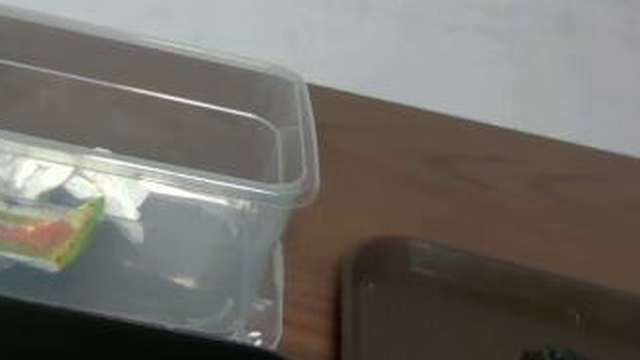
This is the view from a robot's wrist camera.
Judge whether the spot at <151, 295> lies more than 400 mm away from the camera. no
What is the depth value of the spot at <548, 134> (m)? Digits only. 0.68
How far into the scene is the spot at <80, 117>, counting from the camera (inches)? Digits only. 14
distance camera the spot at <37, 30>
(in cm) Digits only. 33
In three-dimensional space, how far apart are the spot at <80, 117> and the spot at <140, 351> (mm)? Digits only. 164
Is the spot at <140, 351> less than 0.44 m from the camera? yes
